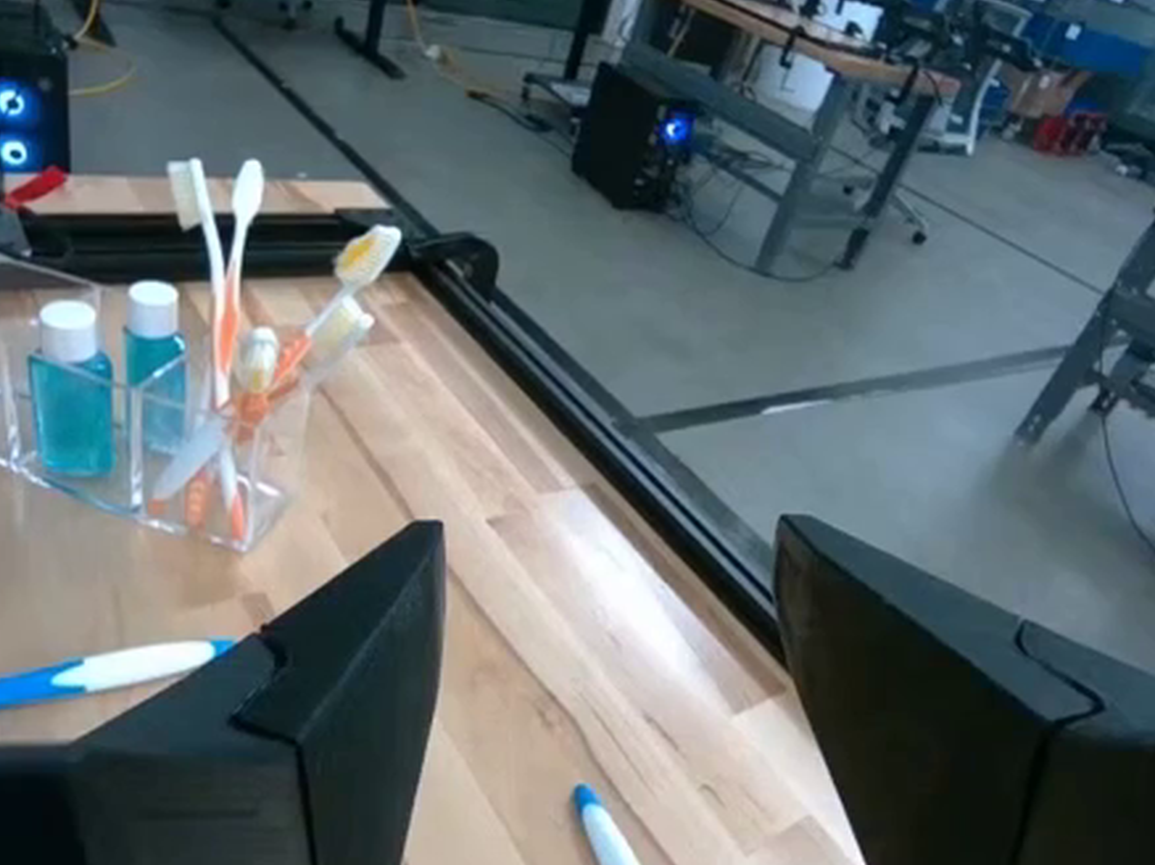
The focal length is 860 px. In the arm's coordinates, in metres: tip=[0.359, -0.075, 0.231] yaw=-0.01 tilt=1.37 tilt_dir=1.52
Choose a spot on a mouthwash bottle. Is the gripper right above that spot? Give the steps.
Mouthwash bottle: at (67, 386)
Spot straight below the gripper: below the picture
Offset right in the picture ≈ -0.199 m
Offset up in the picture ≈ 0.255 m
Picture right, in the arm's axes = (cos(yaw), sin(yaw)) = (cos(-0.01), sin(-0.01)) = (1.000, -0.010)
Picture up, in the arm's axes = (-sin(yaw), cos(yaw)) = (0.010, 1.000)
Move = offset right · picture right + offset up · picture up = -0.199 · (1.000, -0.010) + 0.255 · (0.010, 1.000) = (-0.196, 0.257) m
Goal = tip + move = (0.359, -0.075) + (-0.196, 0.257) = (0.163, 0.182) m
Distance to move = √((-0.196)² + 0.257²) = 0.323 m
Lined up (within 0.02 m)? 0.323 ≥ 0.02, so no
